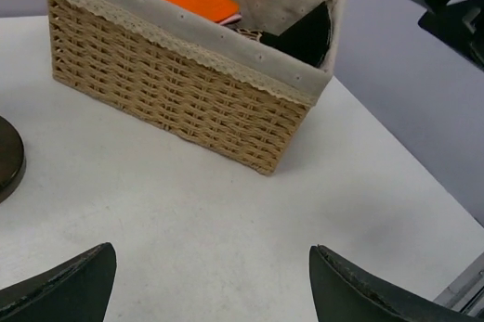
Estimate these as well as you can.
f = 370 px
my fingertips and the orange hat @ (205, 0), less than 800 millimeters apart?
yes

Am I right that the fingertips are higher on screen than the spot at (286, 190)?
no

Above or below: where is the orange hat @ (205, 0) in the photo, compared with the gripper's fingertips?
above

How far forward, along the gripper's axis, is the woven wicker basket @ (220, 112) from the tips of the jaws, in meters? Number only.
0.32

